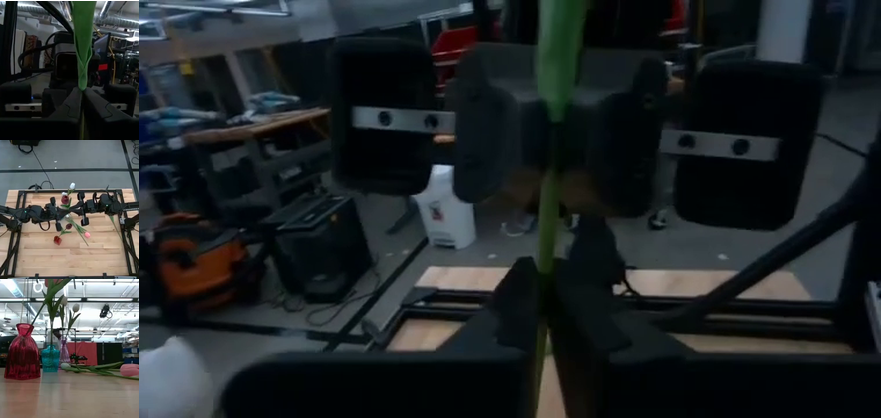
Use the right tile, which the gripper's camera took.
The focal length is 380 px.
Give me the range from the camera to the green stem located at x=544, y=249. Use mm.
Maybe 102 mm.

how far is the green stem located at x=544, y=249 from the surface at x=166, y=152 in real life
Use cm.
Looks like 404 cm.

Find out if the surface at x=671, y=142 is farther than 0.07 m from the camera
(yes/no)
yes

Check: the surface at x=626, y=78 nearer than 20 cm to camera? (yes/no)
yes

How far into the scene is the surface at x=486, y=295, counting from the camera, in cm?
Roughly 74 cm from the viewpoint.

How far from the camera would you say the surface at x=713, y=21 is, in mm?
3675 mm, roughly.

